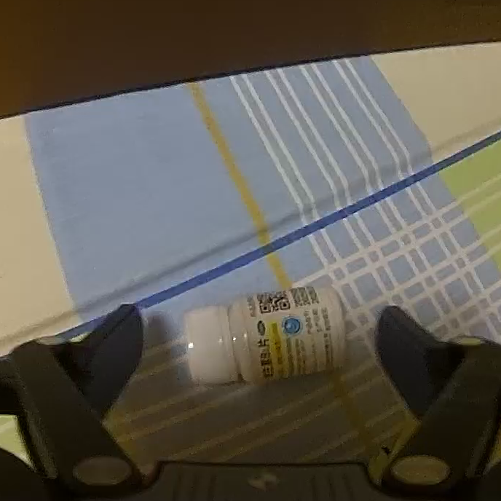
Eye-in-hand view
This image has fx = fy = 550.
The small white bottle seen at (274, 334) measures 2.6 centimeters across.
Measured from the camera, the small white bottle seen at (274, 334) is 15.3 centimeters away.
